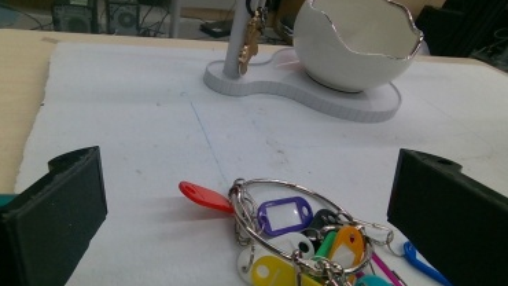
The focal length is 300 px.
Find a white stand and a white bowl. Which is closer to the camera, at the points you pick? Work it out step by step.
White stand: pixel (276, 77), depth ≈ 34.4 cm
White bowl: pixel (357, 35), depth ≈ 38.3 cm
Compare the depths: 34.4 < 38.3
Answer: white stand
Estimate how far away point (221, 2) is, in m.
2.527
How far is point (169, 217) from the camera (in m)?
0.191
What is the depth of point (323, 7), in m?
0.352
